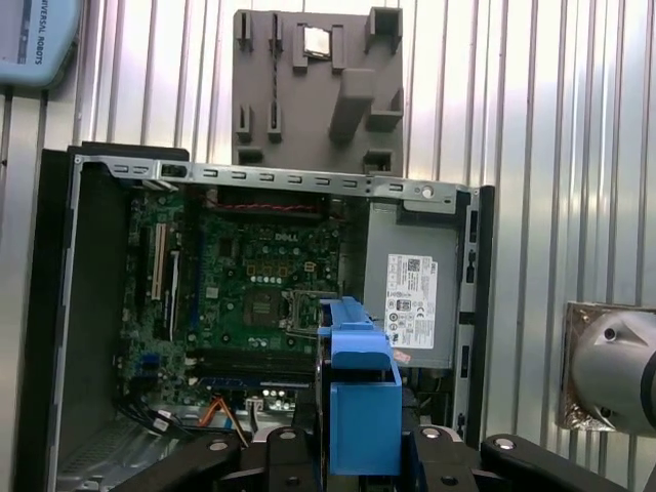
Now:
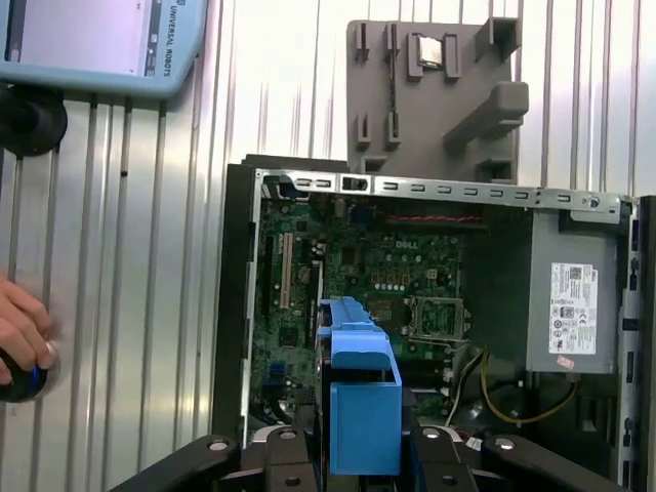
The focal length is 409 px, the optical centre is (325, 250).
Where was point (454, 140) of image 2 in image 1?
[333, 131]
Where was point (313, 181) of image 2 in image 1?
[130, 168]
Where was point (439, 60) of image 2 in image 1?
[326, 51]
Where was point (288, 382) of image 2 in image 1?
[160, 374]
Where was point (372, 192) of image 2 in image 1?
[194, 179]
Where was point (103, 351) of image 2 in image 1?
out of view
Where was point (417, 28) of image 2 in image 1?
[303, 18]
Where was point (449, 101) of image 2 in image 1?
[336, 93]
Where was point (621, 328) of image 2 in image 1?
[458, 322]
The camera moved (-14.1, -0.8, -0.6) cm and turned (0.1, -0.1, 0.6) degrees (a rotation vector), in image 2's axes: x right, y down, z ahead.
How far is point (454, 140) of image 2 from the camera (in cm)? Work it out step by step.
Same point in image 1: (333, 131)
Lens distortion: small
Corrected for the turn = (333, 131) rotated by (-0.1, 0.1, -0.6) degrees = (332, 132)
Shift in x = 332 - 454 = -122 px
Pixels from centre = 332 - 325 = 7 px
Depth = (focal length * move right - pixels from centre * move ahead) / shift = (409 * (-14.1) - 7 * (-0.6)) / (-122) = (-5766.9 - (-4.2)) / (-122) = -5762.7 / (-122) = 47.2 cm
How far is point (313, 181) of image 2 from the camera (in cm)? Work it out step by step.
Same point in image 1: (130, 168)
Lens distortion: small
Corrected for the turn = (130, 168) rotated by (-0.1, 0.1, -0.6) degrees = (130, 171)
Shift in x = 130 - 313 = -183 px
Pixels from centre = 130 - 325 = -195 px
Depth = (focal length * move right - pixels from centre * move ahead) / shift = (409 * (-14.1) - (-195) * (-0.6)) / (-183) = (-5766.9 - 117) / (-183) = -5883.9 / (-183) = 32.2 cm
